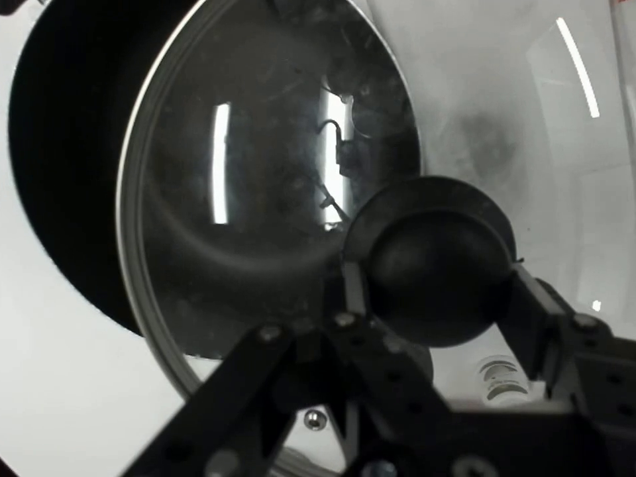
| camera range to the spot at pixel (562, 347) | 12 centimetres. |
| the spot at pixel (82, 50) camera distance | 33 centimetres. |
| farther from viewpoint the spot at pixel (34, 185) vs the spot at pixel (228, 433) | The spot at pixel (34, 185). |
